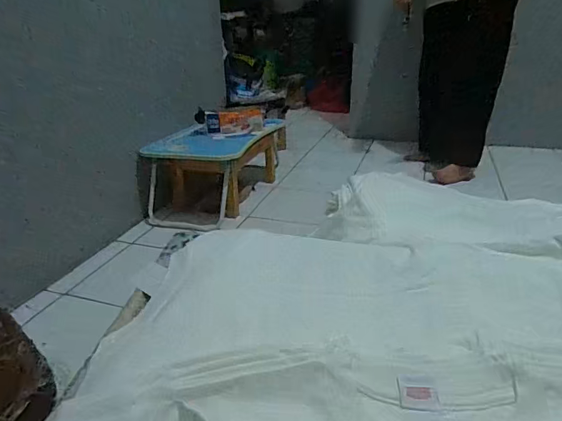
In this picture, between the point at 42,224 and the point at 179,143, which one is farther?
the point at 179,143

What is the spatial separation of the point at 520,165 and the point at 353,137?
96.5 cm

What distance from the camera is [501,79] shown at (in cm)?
173.7

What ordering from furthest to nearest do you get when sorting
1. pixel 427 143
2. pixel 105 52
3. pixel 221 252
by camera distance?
pixel 427 143
pixel 105 52
pixel 221 252

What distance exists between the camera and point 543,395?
1.254ft

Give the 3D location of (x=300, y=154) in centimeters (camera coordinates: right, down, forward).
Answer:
(10.7, -31.6, 236.2)

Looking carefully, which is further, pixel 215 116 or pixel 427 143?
pixel 427 143

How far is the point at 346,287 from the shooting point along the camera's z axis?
52.8cm

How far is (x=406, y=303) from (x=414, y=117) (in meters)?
1.865

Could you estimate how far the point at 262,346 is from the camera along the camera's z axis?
1.440ft

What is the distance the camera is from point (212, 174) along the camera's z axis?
154.9 cm

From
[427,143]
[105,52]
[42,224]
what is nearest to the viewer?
[42,224]

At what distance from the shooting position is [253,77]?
228.2 cm

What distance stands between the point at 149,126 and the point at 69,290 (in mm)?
677

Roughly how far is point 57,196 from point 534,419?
4.173 ft

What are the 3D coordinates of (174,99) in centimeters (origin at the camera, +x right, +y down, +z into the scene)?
(-42.9, -44.7, 165.0)

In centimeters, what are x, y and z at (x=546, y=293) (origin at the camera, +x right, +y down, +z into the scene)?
(30.2, 9.5, 49.0)

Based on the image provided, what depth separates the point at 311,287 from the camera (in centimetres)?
52.9

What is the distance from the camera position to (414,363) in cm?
41.8

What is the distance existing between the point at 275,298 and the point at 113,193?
112.2 cm

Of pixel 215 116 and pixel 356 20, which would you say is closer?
pixel 215 116

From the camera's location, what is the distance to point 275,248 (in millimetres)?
583

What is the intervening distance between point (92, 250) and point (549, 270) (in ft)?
4.251
